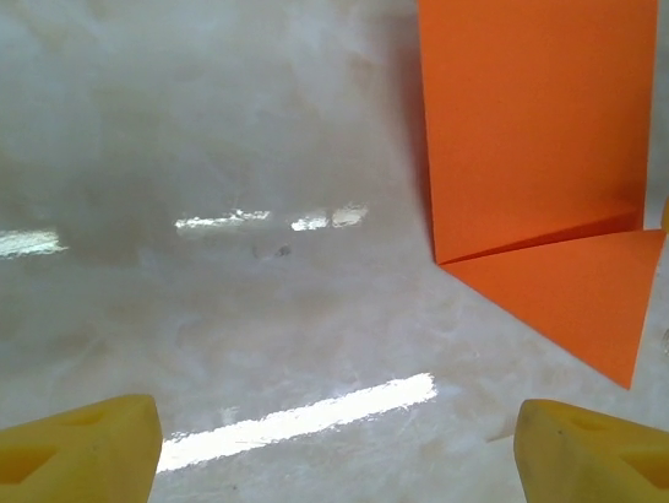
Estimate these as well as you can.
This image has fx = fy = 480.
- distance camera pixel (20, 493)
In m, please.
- I'd estimate 0.058 meters.
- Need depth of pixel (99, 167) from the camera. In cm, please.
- Close to 14.3 centimeters.
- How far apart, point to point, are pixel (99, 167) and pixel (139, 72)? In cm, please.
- 3.1 centimeters or so.
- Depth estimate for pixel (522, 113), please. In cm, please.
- It's 16.7 centimeters away.
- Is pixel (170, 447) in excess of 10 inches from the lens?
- no
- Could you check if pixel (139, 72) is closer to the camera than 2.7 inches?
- no
